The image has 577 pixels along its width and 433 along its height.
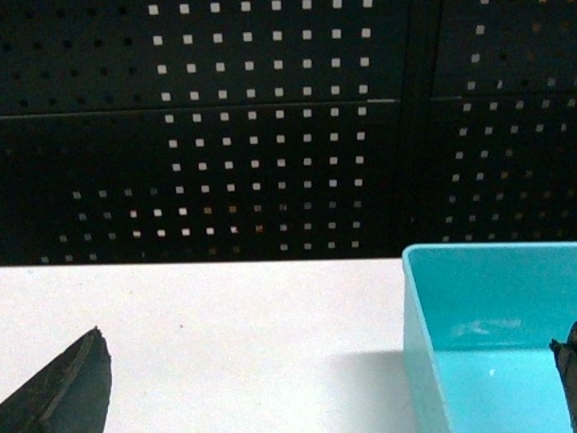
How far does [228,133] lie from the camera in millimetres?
738

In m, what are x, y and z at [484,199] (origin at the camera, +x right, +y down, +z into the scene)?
(0.294, -0.026, 0.812)

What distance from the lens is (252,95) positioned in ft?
2.338

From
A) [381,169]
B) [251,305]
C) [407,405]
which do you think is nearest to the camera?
[407,405]

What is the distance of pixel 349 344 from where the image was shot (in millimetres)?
435

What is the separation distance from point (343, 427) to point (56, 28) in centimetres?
57.1

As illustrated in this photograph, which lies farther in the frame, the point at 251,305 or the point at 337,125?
the point at 337,125

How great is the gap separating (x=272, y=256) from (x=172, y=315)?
37.0 cm

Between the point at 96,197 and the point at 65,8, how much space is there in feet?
0.843

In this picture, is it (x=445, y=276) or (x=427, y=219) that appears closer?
(x=445, y=276)

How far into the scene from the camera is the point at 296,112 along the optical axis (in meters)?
0.727

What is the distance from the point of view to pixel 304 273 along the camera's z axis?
1.698 feet

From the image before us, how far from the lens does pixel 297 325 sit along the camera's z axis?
45.6cm

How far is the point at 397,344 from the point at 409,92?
15.81 inches

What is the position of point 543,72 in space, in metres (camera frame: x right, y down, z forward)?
(0.338, -0.192, 0.720)

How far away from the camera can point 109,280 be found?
51.3 centimetres

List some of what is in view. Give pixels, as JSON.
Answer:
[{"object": "blue box", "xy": [544, 289]}]

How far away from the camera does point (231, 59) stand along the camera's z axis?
687 millimetres
